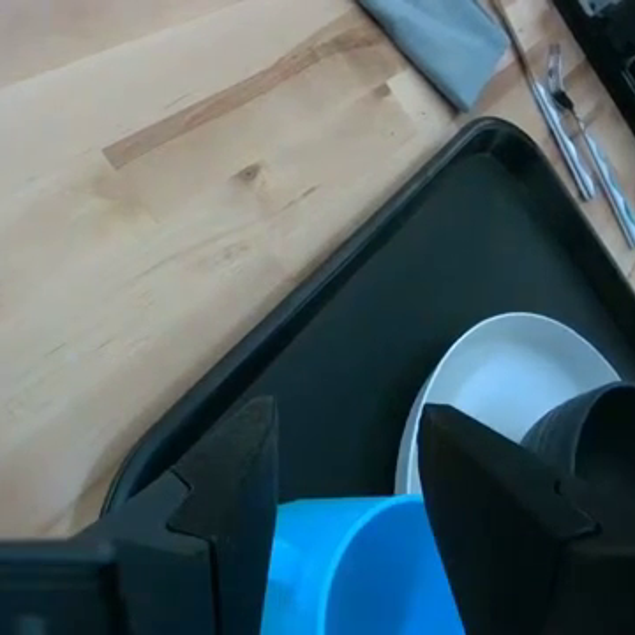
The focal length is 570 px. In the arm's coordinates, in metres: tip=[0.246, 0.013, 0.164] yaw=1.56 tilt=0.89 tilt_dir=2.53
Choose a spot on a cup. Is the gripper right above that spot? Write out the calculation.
Cup: at (357, 565)
Spot straight below the gripper: (93, 484)
Gap right in the picture ≈ 0.131 m
Gap up in the picture ≈ -0.035 m
Picture right, in the arm's axes = (cos(yaw), sin(yaw)) = (cos(1.56), sin(1.56)) = (0.011, 1.000)
Picture up, in the arm's axes = (-sin(yaw), cos(yaw)) = (-1.000, 0.011)
Move = gap right · picture right + gap up · picture up = 0.131 · (0.011, 1.000) + (-0.035) · (-1.000, 0.011) = (0.036, 0.131) m
Goal = tip + move = (0.246, 0.013) + (0.036, 0.131) = (0.282, 0.144) m
Distance to move = √(0.036² + 0.131²) = 0.136 m
Lined up (within 0.02 m)? 0.136 ≥ 0.02, so no
